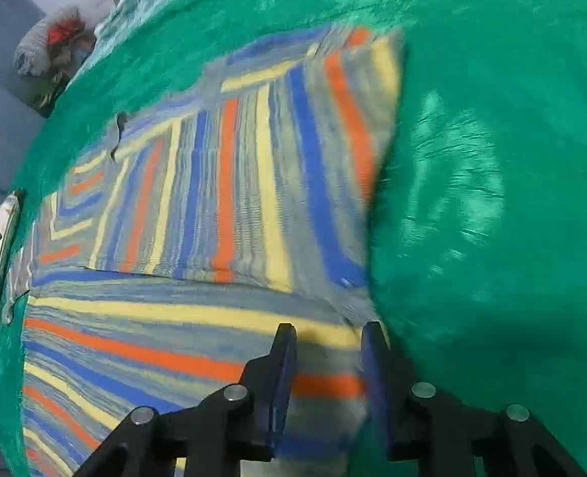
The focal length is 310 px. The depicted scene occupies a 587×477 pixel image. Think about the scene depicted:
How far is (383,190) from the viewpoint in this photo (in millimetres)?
129

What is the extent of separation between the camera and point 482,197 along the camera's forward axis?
0.107 meters

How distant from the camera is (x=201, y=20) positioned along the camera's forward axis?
1.199 ft

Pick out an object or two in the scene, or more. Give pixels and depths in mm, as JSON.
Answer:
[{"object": "folded sleeve", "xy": [272, 168], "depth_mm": 160}]

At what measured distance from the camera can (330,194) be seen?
0.136 metres

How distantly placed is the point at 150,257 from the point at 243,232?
7.4cm

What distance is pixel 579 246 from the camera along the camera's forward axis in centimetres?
8.2

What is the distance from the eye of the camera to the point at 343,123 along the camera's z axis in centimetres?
14.8

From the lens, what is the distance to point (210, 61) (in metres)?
0.267

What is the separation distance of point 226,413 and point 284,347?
3.5 cm

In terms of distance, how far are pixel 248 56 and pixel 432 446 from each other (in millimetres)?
254

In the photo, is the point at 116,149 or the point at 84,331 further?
the point at 116,149

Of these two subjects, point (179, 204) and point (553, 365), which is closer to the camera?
point (553, 365)

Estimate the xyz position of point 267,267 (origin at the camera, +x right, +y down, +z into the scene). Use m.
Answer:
(-0.012, 0.013, 0.138)

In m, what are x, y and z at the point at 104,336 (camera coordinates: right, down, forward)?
(-0.135, 0.066, 0.183)

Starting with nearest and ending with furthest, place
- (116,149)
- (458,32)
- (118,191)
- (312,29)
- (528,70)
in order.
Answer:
(528,70), (458,32), (312,29), (118,191), (116,149)

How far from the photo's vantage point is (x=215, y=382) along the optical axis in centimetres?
13.0

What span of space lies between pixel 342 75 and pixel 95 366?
249 mm
